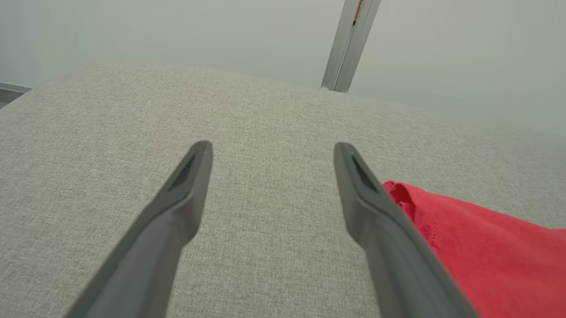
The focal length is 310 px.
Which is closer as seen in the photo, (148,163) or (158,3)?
(148,163)

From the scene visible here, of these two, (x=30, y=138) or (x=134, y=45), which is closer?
(x=30, y=138)

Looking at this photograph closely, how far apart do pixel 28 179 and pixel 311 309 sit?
230mm

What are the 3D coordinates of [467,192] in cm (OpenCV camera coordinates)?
(17.7, 3.2, 30.4)

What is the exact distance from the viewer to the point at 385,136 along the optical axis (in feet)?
1.180

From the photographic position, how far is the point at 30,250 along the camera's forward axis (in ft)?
0.595

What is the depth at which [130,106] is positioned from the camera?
318mm

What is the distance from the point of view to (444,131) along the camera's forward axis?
0.405 metres

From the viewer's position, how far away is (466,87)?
0.762 metres

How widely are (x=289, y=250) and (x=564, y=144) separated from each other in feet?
1.610

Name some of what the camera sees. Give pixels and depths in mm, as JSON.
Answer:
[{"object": "folded red garment", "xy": [537, 289], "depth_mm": 194}]

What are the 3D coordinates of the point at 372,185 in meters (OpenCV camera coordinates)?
(0.025, 0.007, 0.087)

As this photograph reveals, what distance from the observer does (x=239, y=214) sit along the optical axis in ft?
0.759

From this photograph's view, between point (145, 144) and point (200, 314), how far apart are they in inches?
6.33

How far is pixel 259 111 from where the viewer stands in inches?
13.80

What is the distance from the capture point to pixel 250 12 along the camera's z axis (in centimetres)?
66.1

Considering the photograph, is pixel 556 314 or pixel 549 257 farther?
pixel 549 257

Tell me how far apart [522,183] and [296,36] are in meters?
0.525
